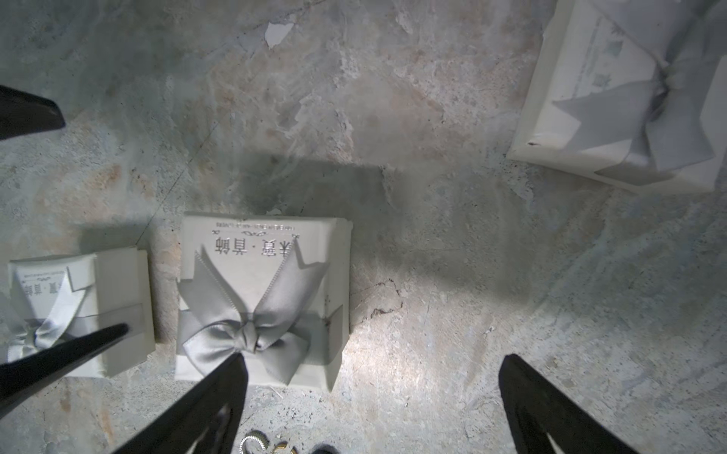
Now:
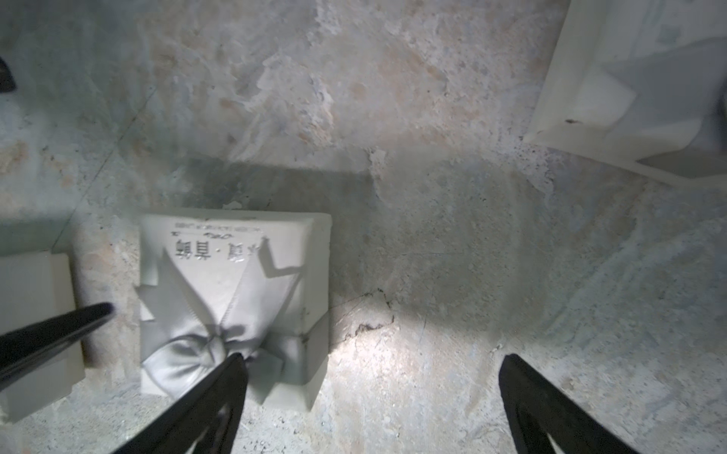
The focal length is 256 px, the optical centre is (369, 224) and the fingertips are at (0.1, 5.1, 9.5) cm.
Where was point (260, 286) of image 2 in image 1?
[290, 278]
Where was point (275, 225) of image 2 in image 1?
[303, 223]
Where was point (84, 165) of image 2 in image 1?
[162, 182]
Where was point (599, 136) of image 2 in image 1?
[555, 155]
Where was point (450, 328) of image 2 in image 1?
[449, 312]
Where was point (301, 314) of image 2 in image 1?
[325, 301]
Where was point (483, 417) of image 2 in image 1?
[479, 390]
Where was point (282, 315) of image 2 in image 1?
[309, 302]
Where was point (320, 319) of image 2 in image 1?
[340, 306]
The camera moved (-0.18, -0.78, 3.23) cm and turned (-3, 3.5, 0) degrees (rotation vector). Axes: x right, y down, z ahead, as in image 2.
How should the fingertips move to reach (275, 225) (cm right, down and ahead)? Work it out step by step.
Same point in image 1: (303, 223)
Lens distortion: small, but non-square pixels can throw off triangulation
Estimated depth ≈ 10.1 cm
Right of the camera = (x - centre x) · depth / focal length = (275 - 369) · 10.1 / 256 = -3.7 cm
Down from the camera = (y - centre y) · depth / focal length = (225 - 224) · 10.1 / 256 = 0.0 cm
From the fingertips = (right, down, depth) - fingertips = (-3.7, 0.0, 10.1) - (0.1, 5.1, 9.5) = (-3.8, -5.1, 0.6) cm
If I closed now, would that point be between the fingertips? no
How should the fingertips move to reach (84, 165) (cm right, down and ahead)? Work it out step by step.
Same point in image 1: (162, 182)
Lens distortion: small
Without the rotation = (162, 182) rotated by (3, -3.5, 0) degrees = (132, 165)
Shift in x = 132 - 84 = 48 px
Pixels from centre = 132 - 369 = -237 px
Depth = (focal length · move right - pixels from centre · move ahead) / shift = (256 · (-0.18) - (-237) · 3.23) / 48 = (-46.08 - (-765.51)) / 48 = 719.43 / 48 = 15.0 cm
Right of the camera ≈ -16.8 cm
Down from the camera ≈ -3.2 cm
From the fingertips = (right, down, depth) - fingertips = (-16.8, -3.2, 15.0) - (0.1, 5.1, 9.5) = (-16.9, -8.3, 5.5) cm
If I closed now, would that point be between the fingertips? no
